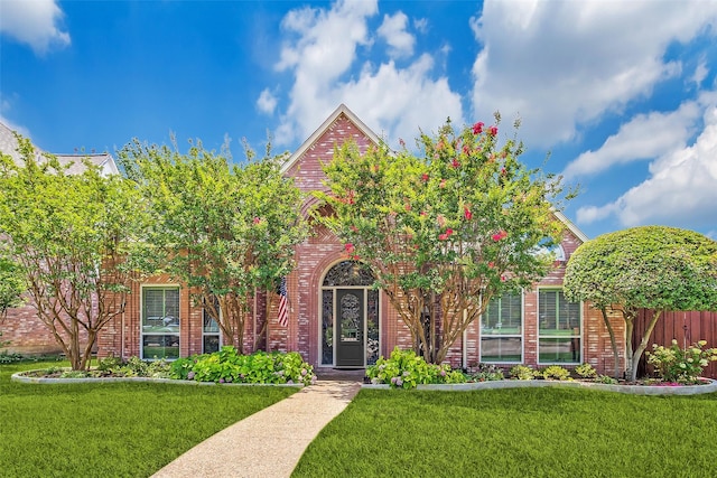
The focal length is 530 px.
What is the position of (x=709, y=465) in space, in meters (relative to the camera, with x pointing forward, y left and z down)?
(6.41, -4.25, 2.74)

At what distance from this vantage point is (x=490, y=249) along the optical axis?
35.6 ft

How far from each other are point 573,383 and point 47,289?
12825 mm

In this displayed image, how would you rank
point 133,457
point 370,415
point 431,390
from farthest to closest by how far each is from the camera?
point 431,390, point 370,415, point 133,457

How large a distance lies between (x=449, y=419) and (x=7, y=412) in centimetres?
733

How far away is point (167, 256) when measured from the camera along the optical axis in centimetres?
1239

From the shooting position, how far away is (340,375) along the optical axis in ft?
42.3

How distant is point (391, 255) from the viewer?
11.1m

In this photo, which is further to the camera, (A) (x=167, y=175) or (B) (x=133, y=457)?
(A) (x=167, y=175)

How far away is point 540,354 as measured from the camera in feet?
43.3

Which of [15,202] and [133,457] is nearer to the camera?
[133,457]

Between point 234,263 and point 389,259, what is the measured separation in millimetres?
3355

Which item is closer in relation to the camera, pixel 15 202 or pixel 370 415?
pixel 370 415

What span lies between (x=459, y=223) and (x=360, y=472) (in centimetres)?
586

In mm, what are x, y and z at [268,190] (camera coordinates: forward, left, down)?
(11727, 1995, -1066)

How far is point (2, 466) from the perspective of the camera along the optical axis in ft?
20.6

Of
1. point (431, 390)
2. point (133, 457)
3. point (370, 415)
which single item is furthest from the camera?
point (431, 390)

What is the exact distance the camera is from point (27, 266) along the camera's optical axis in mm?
13062

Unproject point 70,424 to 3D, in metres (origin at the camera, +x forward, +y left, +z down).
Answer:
(8.01, 4.36, 2.81)

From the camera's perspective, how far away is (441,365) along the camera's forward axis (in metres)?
11.4

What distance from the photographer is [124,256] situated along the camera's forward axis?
13.5 metres

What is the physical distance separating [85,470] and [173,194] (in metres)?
7.02

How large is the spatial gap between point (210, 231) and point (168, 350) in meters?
4.26
